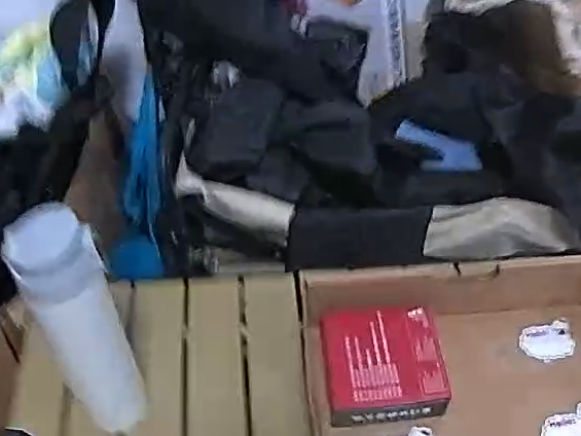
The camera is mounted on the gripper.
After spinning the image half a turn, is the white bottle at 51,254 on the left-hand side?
no
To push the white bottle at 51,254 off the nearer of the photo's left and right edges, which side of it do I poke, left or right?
right
